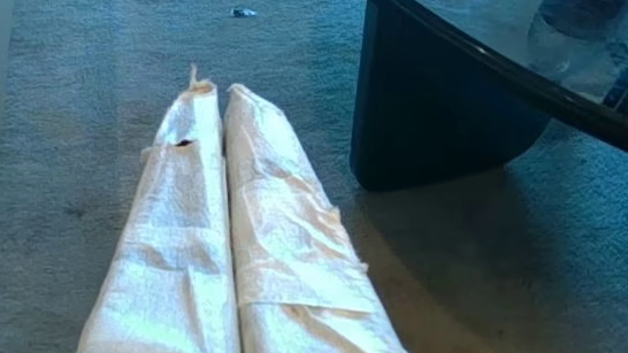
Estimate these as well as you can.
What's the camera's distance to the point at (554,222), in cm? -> 98
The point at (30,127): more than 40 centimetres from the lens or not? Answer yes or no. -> yes
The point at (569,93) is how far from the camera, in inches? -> 18
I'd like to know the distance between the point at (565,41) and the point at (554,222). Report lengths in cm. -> 52
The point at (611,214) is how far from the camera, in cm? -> 100
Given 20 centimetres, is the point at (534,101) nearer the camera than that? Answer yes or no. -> no
